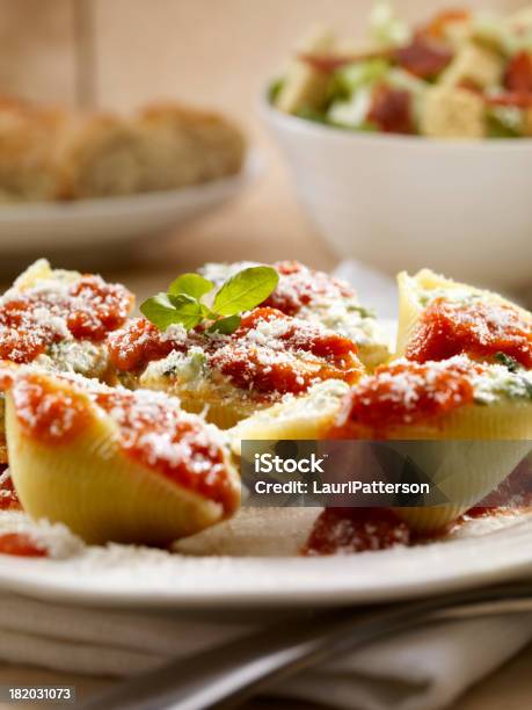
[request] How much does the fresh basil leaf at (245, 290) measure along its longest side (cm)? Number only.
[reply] 1.9
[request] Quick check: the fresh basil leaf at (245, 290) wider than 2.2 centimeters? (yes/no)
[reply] No.
